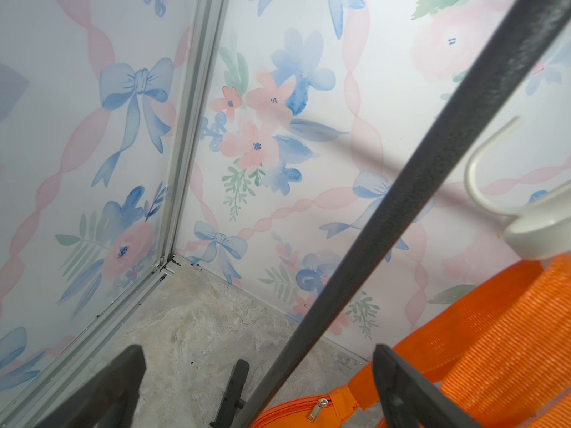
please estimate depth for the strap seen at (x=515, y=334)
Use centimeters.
13.9 cm.
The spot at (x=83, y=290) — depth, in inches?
14.7 in.
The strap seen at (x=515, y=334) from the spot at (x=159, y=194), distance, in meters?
0.530 m.
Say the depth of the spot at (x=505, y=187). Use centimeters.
43.5 cm.
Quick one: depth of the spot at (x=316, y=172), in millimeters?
475 mm.
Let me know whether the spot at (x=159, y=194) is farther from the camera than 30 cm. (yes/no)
Yes.
